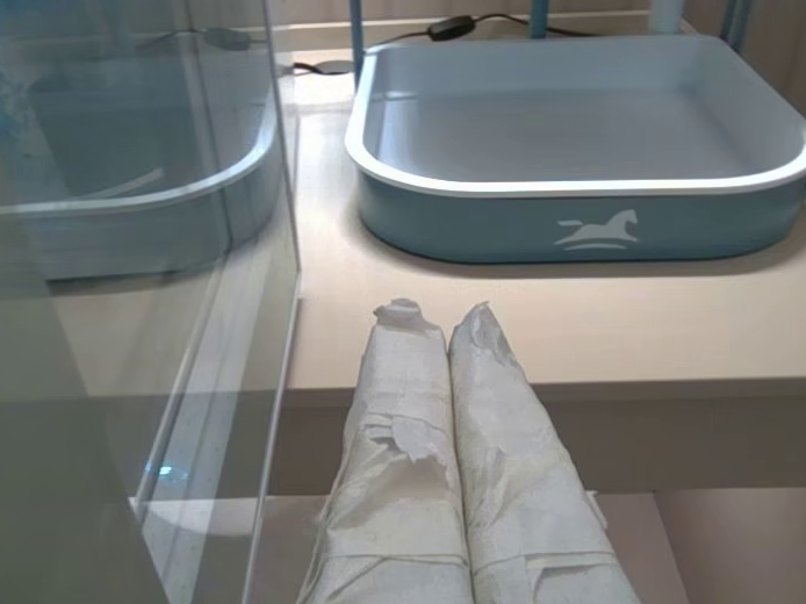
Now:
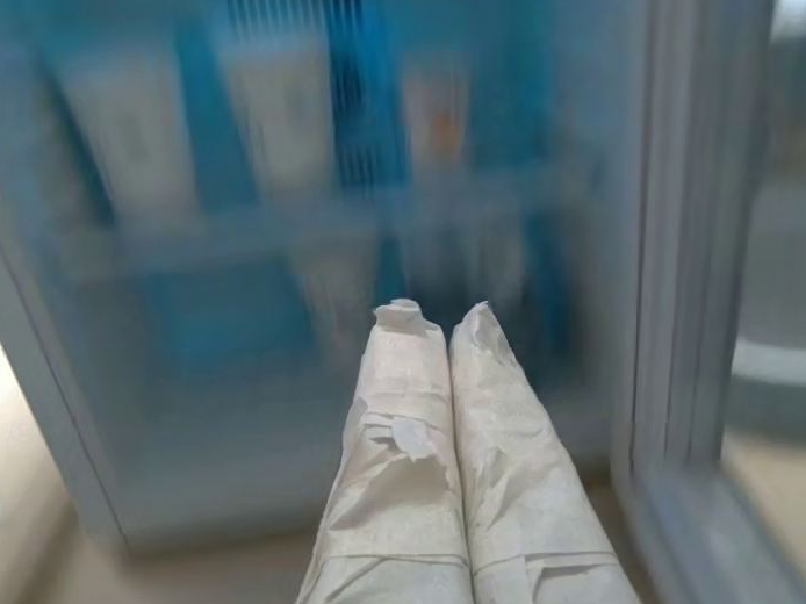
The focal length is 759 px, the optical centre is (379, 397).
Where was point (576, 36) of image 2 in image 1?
out of view
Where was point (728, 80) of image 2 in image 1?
out of view
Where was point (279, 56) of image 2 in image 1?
out of view
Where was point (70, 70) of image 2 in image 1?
out of view
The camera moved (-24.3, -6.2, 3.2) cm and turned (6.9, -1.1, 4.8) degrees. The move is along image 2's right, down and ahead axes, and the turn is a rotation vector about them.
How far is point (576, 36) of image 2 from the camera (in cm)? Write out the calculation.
In image 1: out of view, so can't triangulate
Depth ~ 39.8 cm
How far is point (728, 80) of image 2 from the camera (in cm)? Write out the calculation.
In image 1: out of view, so can't triangulate
Depth ~ 29.6 cm
